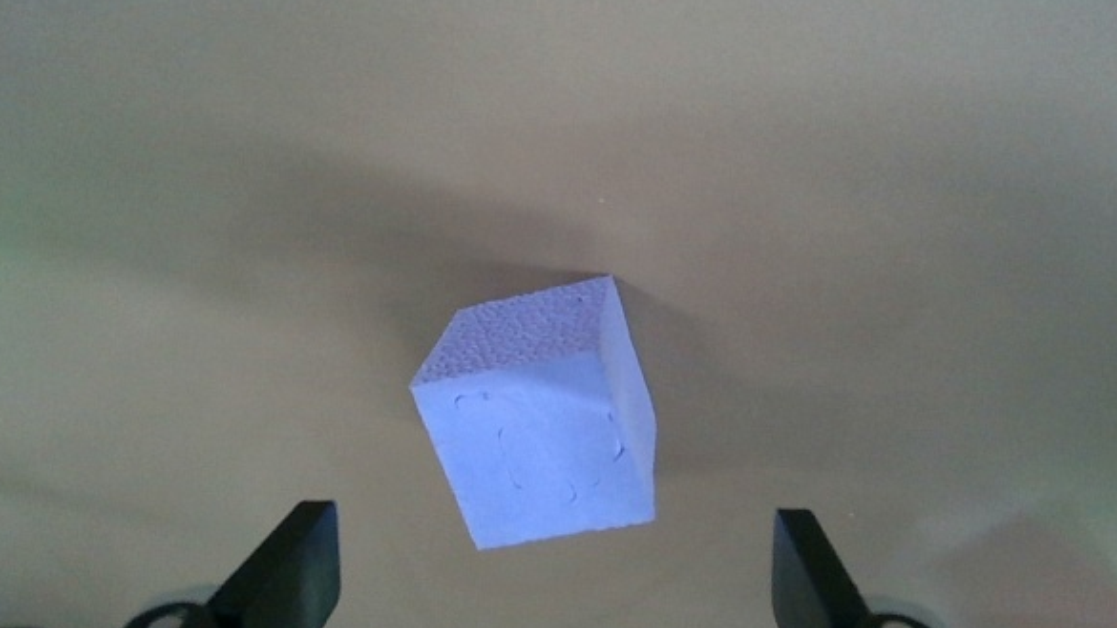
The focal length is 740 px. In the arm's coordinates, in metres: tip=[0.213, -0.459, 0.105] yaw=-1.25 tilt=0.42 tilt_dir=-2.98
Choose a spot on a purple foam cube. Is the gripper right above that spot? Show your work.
Purple foam cube: at (541, 415)
Spot straight below the gripper: (579, 390)
Gap right in the picture ≈ -0.011 m
Gap up in the picture ≈ -0.009 m
Picture right, in the arm's axes = (cos(yaw), sin(yaw)) = (cos(-1.25), sin(-1.25)) = (0.315, -0.949)
Picture up, in the arm's axes = (-sin(yaw), cos(yaw)) = (0.949, 0.315)
Move = gap right × picture right + gap up × picture up = -0.011 × (0.315, -0.949) + (-0.009) × (0.949, 0.315) = (-0.012, 0.008) m
Target = tip + move = (0.213, -0.459) + (-0.012, 0.008) = (0.201, -0.451) m
Distance to move = √((-0.012)² + 0.008²) = 0.014 m
Lined up (within 0.02 m)? 0.014 < 0.02, so yes
